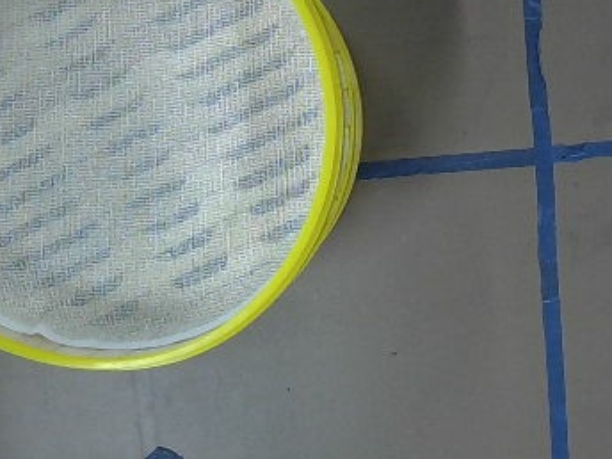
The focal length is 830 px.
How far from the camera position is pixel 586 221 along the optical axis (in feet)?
1.510

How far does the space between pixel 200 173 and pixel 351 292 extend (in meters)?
0.134

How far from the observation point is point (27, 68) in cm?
39.9

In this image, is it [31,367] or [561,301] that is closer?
[561,301]

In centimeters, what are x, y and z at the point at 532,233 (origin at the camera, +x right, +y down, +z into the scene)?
(13.0, 0.3, 46.6)

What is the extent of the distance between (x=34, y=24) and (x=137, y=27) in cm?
4.8

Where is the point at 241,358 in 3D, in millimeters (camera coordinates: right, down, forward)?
(-38, 77, 503)

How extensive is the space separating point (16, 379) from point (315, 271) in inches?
7.72

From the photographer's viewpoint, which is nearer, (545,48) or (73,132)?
(73,132)

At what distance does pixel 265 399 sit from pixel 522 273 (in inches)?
6.71

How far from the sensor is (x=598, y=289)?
1.526 feet

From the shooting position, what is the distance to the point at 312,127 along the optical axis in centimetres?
38.4

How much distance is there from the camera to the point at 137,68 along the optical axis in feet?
1.291

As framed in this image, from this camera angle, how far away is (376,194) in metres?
0.475

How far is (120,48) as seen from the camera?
1.289ft

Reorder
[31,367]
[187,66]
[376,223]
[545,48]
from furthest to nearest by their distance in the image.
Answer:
[31,367]
[376,223]
[545,48]
[187,66]

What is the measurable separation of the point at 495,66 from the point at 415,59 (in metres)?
0.045

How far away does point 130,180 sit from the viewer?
1.319ft

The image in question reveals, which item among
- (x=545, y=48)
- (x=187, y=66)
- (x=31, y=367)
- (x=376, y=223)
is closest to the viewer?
(x=187, y=66)

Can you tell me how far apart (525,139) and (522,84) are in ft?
0.102

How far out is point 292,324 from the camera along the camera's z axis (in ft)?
1.623

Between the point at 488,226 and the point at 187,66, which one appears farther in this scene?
the point at 488,226

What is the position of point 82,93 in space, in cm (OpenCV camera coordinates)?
(-10.4, -6.4, 39.9)
